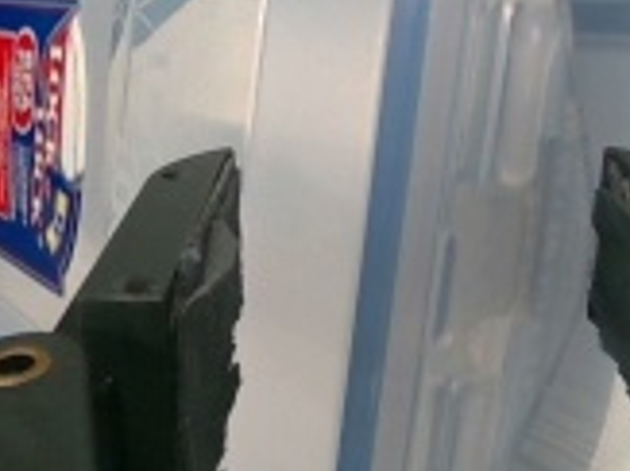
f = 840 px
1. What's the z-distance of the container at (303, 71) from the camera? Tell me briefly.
The container at (303, 71) sits 10.1 centimeters from the camera.
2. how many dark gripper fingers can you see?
there are two dark gripper fingers.
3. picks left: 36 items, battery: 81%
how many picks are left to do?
there are 36 items left to pick.
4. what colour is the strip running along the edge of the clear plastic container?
the strip is blue.
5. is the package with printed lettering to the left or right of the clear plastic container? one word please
left
